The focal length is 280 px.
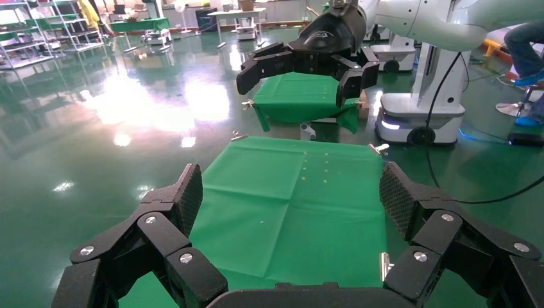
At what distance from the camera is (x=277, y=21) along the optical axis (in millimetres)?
5555

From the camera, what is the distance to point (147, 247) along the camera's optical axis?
10.3cm

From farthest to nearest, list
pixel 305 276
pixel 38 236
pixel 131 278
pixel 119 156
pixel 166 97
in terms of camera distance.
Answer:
pixel 166 97 > pixel 119 156 > pixel 38 236 > pixel 305 276 > pixel 131 278

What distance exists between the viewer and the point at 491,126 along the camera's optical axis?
2149 millimetres

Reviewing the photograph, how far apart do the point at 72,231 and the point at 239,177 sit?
3.681 feet

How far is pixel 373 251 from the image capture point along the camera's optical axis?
63.1 centimetres

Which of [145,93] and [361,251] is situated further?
[145,93]

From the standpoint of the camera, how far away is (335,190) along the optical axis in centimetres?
80.7

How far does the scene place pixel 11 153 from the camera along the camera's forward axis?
2.112m

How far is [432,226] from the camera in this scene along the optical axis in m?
0.100

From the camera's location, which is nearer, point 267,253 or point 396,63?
point 267,253

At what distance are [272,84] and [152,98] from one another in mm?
1883

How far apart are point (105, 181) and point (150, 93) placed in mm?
1605

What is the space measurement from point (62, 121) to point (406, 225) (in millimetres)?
3180

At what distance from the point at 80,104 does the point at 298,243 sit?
124.24 inches

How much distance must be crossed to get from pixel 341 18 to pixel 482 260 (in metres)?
0.304

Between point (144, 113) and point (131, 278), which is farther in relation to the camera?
point (144, 113)

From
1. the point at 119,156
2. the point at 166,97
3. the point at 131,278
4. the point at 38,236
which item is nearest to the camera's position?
the point at 131,278

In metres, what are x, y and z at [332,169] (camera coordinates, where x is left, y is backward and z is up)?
(-0.192, -0.894, -0.037)

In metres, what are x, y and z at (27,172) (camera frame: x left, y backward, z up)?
(1.682, -1.894, -0.106)

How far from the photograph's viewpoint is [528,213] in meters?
1.345

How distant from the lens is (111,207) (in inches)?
61.83

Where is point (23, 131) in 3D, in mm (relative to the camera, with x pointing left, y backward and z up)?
(2202, -2443, 232)
